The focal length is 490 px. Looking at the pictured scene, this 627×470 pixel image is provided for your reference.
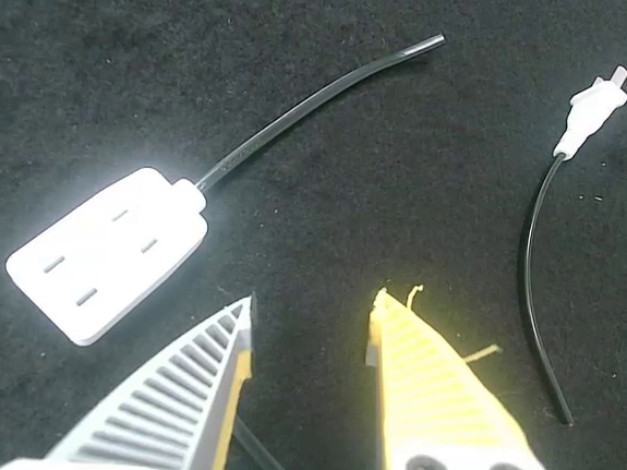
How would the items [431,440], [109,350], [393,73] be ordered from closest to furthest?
1. [431,440]
2. [109,350]
3. [393,73]

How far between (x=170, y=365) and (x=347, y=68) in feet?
0.449

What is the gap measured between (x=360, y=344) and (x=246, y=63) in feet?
0.352

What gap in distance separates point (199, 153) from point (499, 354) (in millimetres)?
139

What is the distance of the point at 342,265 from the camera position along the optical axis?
0.586 ft

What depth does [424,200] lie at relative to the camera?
200mm

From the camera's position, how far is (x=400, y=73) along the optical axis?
20.7 cm

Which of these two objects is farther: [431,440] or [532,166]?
[532,166]

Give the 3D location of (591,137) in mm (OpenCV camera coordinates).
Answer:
(140, -49, 254)

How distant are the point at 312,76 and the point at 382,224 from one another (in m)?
0.061

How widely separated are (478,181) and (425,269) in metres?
0.049

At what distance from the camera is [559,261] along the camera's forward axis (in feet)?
0.734

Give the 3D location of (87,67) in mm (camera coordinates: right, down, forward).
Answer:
(-71, -53, 155)

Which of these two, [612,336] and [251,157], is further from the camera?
[612,336]

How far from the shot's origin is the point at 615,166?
25.4 cm

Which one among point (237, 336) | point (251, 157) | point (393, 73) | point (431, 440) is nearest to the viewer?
point (431, 440)

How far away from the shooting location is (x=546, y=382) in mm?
202

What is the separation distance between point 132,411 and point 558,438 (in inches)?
6.89

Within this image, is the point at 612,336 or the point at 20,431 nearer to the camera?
the point at 20,431

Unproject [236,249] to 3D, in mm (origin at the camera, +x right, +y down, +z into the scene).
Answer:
(-26, 5, 163)

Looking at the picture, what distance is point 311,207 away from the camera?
17.9 centimetres

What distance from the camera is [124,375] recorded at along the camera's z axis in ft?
0.460

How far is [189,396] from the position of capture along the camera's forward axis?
94 millimetres
